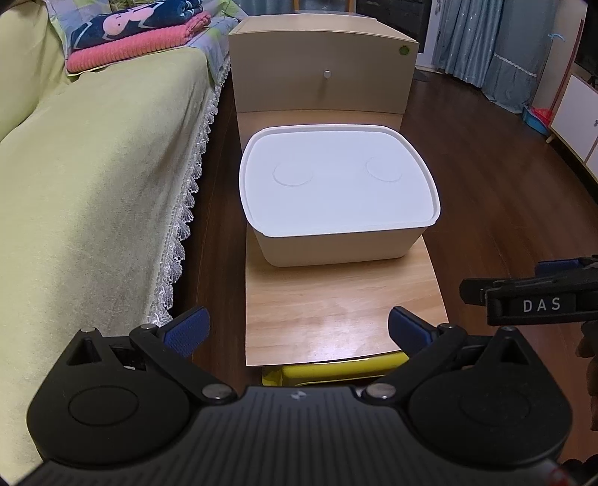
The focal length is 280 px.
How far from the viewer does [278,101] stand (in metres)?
0.631

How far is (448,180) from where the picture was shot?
3.088ft

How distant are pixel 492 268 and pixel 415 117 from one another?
0.891m

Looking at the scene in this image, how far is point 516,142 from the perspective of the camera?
1216mm

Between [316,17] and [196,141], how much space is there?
0.522 meters

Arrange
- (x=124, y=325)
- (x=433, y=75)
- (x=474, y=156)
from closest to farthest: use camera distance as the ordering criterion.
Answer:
(x=124, y=325)
(x=474, y=156)
(x=433, y=75)

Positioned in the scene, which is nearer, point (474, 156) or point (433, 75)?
point (474, 156)

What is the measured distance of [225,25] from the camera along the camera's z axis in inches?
47.51

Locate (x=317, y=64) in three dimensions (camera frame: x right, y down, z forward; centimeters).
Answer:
(4.2, -41.7, 55.5)

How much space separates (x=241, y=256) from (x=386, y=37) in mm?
654

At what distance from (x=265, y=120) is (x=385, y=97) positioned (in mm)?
318

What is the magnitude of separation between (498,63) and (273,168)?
2139 millimetres

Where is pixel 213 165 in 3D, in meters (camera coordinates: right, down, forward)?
(-0.306, -0.283, 0.947)

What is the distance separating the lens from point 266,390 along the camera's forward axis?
0.199 ft

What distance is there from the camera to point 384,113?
675mm

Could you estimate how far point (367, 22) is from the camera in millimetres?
638

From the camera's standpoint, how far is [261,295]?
0.448m

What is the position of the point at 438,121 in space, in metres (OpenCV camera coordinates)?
(0.726, -0.645, 1.244)

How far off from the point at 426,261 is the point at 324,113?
0.443m

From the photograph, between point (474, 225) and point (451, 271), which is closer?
point (451, 271)

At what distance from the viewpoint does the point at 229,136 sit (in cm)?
106.5

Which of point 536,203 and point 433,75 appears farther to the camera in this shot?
point 433,75

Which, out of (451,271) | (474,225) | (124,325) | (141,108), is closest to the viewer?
(124,325)
